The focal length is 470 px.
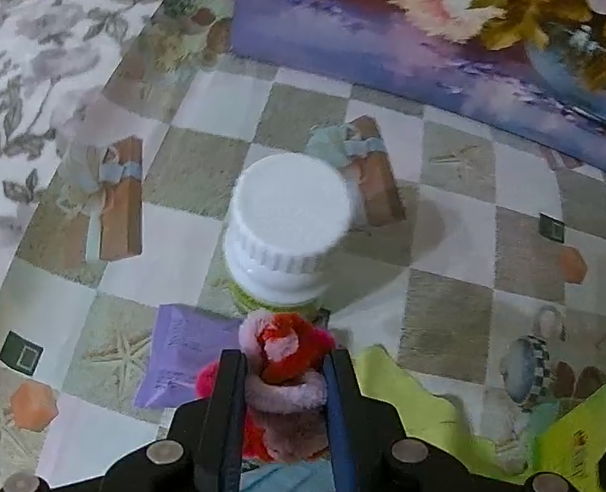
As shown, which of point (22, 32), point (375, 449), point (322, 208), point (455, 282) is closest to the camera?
point (375, 449)

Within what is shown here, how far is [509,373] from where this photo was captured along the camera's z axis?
10.86 inches

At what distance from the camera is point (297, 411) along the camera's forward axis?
0.110m

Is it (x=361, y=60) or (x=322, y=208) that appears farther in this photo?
(x=361, y=60)

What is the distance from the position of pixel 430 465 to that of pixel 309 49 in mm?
339

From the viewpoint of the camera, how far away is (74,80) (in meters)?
0.339

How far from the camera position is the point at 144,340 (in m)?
0.258

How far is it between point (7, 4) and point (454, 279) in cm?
51.4

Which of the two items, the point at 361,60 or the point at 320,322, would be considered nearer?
the point at 320,322

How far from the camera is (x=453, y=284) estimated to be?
0.299 metres

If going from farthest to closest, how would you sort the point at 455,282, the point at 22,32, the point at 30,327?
1. the point at 22,32
2. the point at 455,282
3. the point at 30,327

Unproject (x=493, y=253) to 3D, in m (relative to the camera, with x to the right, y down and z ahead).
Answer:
(0.136, 0.005, 0.313)

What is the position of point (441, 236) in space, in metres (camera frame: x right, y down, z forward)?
(0.096, -0.007, 0.314)

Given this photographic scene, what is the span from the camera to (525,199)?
338 millimetres

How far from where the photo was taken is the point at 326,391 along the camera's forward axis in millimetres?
112

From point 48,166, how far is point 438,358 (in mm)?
300

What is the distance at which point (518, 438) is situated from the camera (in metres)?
0.258

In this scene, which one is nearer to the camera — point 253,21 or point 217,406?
point 217,406

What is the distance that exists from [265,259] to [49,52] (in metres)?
0.324

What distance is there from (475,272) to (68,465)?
0.936 feet

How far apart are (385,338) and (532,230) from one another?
0.150 m

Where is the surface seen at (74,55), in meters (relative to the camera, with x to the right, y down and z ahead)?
(-0.200, -0.170, 0.353)

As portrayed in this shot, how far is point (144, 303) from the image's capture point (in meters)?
0.268
